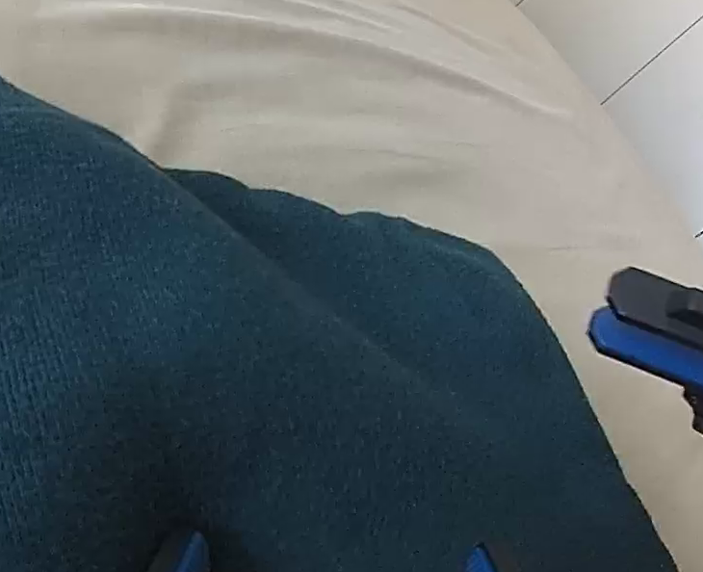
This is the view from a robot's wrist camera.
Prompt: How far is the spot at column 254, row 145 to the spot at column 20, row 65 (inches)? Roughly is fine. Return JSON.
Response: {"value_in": 4}

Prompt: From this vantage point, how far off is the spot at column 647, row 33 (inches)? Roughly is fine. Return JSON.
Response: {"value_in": 59}

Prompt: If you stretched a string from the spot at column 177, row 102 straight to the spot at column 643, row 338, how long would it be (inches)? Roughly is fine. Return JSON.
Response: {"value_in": 8}

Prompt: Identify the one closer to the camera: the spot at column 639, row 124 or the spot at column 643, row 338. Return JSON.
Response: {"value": "spot at column 643, row 338"}

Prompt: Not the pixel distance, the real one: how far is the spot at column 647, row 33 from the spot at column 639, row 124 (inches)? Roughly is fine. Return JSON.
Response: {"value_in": 12}

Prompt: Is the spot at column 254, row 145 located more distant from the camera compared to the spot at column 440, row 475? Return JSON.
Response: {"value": true}

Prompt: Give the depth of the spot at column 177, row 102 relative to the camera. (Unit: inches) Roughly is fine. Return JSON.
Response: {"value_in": 9}

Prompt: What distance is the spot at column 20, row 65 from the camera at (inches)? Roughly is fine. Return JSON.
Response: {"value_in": 8}

